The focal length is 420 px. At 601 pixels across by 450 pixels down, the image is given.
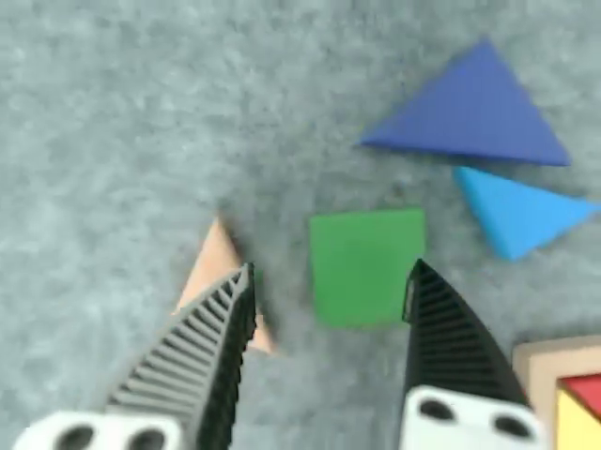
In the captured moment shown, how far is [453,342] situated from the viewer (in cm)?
9.1

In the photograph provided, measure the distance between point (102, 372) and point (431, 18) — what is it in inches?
6.05

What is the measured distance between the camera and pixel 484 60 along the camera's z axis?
0.415ft

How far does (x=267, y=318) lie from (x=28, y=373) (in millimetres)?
78

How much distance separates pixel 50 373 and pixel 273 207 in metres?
0.09

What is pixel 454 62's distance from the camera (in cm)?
13.5

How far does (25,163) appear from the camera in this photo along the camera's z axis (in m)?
0.13

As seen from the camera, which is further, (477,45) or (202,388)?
(477,45)

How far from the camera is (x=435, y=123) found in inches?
5.00

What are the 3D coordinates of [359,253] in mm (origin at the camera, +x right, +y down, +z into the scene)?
(18, 8, 131)

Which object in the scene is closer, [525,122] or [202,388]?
[202,388]

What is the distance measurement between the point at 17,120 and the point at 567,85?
172mm

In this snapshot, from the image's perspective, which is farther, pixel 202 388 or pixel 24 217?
pixel 24 217

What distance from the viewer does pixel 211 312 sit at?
104mm

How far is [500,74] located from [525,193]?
0.04 meters

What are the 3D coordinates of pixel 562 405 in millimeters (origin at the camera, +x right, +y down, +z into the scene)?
(89, 61, 144)

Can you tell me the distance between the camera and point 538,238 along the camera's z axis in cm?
13.4

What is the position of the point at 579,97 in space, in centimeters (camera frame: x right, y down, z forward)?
(9.2, -4.3, 14.0)

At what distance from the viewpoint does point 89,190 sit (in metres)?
0.13

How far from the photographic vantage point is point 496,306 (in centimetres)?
14.7
